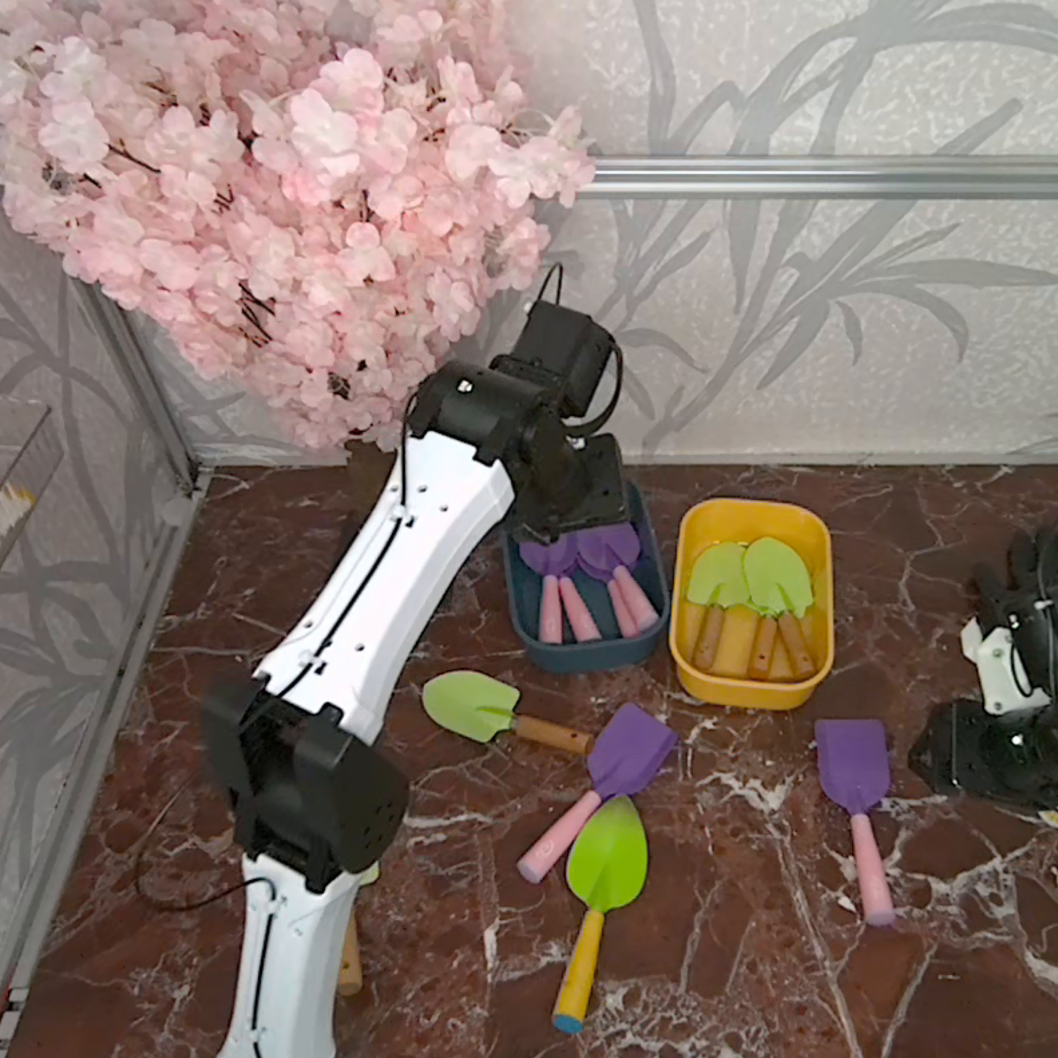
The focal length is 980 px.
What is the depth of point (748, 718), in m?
1.01
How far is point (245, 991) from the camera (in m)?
0.62
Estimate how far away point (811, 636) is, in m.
1.05
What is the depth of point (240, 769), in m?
0.55
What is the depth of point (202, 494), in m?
1.22
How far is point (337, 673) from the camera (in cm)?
53.0
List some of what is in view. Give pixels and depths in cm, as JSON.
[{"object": "purple square shovel", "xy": [557, 563], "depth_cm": 111.4}, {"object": "green shovel wooden handle", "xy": [757, 561], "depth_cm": 111.8}, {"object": "green shovel wooden handle", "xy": [789, 570], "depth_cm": 111.2}]
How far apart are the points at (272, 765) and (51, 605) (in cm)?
57.9
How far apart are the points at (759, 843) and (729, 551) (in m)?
0.35
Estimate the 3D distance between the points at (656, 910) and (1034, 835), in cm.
36.5
